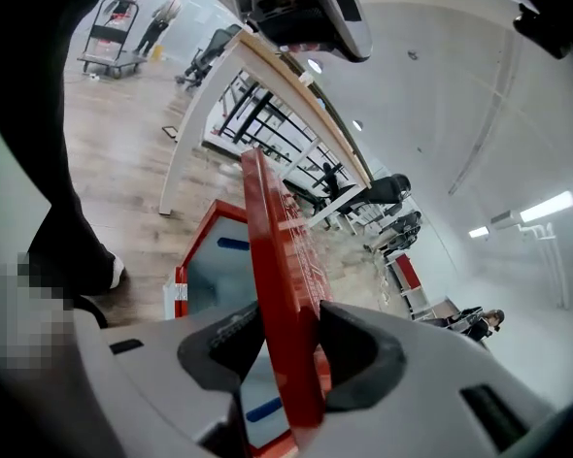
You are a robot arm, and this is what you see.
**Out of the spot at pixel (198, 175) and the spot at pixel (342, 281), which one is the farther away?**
The spot at pixel (342, 281).

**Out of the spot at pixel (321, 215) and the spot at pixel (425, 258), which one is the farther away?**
The spot at pixel (425, 258).

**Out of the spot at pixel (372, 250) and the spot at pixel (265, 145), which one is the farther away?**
The spot at pixel (372, 250).

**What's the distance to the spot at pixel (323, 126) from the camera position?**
Roughly 0.50 m.

